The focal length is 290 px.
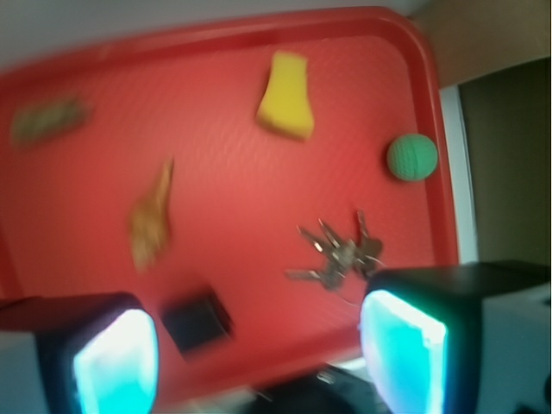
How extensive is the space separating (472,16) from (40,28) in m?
0.341

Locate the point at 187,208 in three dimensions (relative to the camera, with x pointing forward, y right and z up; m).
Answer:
(0.236, -0.062, 0.002)

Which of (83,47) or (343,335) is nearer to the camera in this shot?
(83,47)

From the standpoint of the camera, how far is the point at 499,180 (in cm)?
25.4

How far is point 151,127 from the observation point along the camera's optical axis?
0.226 meters

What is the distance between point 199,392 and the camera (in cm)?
24.3

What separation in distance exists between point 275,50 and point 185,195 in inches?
5.66

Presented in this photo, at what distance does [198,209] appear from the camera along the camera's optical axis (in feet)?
0.780

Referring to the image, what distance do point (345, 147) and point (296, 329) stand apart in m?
0.172

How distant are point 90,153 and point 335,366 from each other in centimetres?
28.5

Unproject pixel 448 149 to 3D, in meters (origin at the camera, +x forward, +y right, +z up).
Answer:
(0.273, 0.185, 0.061)

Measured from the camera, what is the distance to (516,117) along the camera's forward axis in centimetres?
22.1

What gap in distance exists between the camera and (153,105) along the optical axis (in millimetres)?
225

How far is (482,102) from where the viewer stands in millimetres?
248

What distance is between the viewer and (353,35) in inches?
9.60

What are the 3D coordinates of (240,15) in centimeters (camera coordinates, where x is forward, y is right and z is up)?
(22.0, -1.8, 15.7)

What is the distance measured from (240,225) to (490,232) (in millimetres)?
255

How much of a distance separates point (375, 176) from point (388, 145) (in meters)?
0.031

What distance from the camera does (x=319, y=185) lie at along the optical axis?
251 mm
